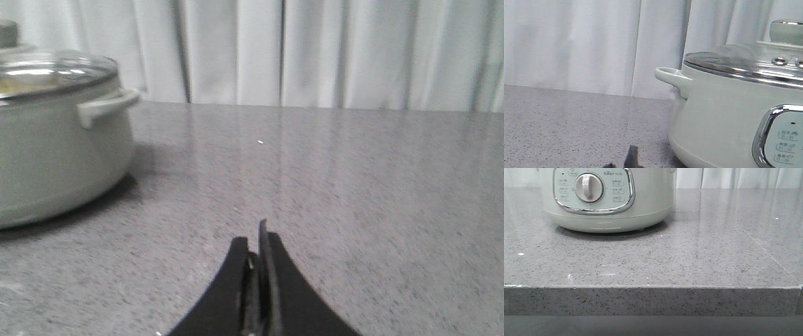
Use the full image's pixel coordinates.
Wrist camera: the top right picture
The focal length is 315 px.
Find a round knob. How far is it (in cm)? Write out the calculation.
Location: (791, 31)
Opposite edges: (788, 44), (792, 21)
Span in the image = sqrt((792 - 788)^2 + (44 - 21)^2) = 23 px
True span: about 2.7 cm
Distance = focal length * true span / span in the image = 315 * 2.7 / 23 = 37.0 cm
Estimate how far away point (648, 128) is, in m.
0.554
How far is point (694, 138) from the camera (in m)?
0.354
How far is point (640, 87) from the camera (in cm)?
78.5
